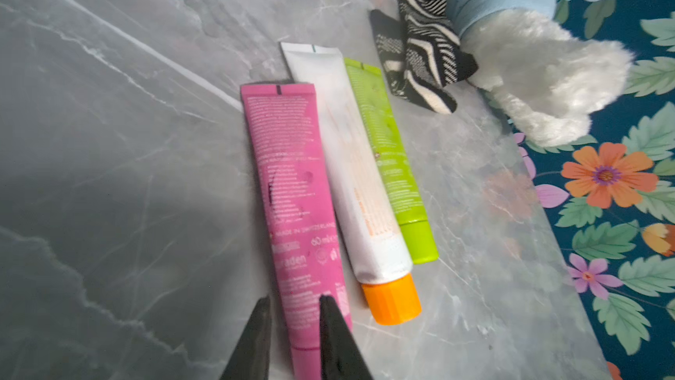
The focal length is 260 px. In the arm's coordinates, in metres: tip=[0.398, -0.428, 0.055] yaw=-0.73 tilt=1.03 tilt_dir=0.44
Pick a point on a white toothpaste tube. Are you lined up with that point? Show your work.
White toothpaste tube: pixel (373, 238)
Where the gripper would land if lowered vertically: (258, 304)
Offset right in the image ≈ 0.055 m
Offset up in the image ≈ 0.030 m
Image right, in the arm's axes = (cos(yaw), sin(yaw)) = (cos(-0.73), sin(-0.73)) = (0.745, -0.667)
Image up, in the arm's axes = (-sin(yaw), cos(yaw)) = (0.667, 0.745)
Move = offset right · image right + offset up · image up = 0.055 · (0.745, -0.667) + 0.030 · (0.667, 0.745) = (0.061, -0.014) m
New position = tip + move = (0.398, -0.428) + (0.061, -0.014) = (0.459, -0.442) m
Length of the move = √(0.061² + (-0.014)²) = 0.063 m
Lined up (within 0.02 m)? 0.063 ≥ 0.02, so no
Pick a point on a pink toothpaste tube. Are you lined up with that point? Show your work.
Pink toothpaste tube: pixel (279, 106)
Where the gripper would land if lowered vertically: (258, 304)
Offset right in the image ≈ -0.003 m
Offset up in the image ≈ 0.094 m
Image right, in the arm's axes = (cos(yaw), sin(yaw)) = (cos(-0.73), sin(-0.73)) = (0.745, -0.667)
Image up, in the arm's axes = (-sin(yaw), cos(yaw)) = (0.667, 0.745)
Move = offset right · image right + offset up · image up = -0.003 · (0.745, -0.667) + 0.094 · (0.667, 0.745) = (0.060, 0.072) m
New position = tip + move = (0.398, -0.428) + (0.060, 0.072) = (0.458, -0.356) m
Length of the move = √(0.060² + 0.072²) = 0.094 m
Lined up (within 0.02 m)? 0.094 ≥ 0.02, so no
